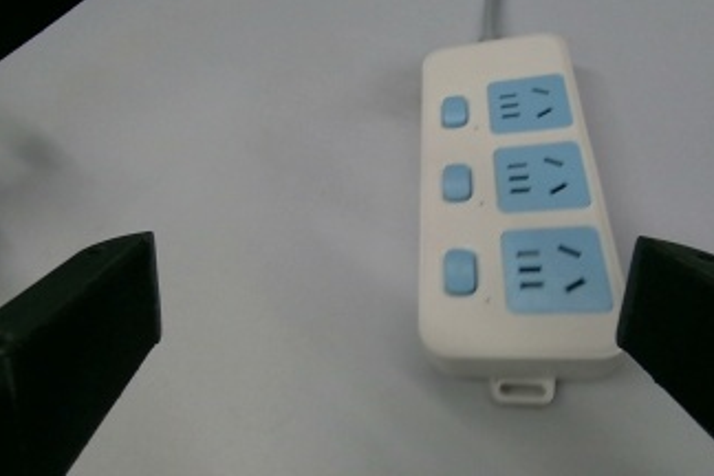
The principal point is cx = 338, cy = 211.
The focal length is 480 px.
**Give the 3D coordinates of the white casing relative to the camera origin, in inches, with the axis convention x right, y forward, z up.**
(2.4, 6.4, -1.8)

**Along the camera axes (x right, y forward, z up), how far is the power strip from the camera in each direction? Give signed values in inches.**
(2.6, 6.8, -1.1)

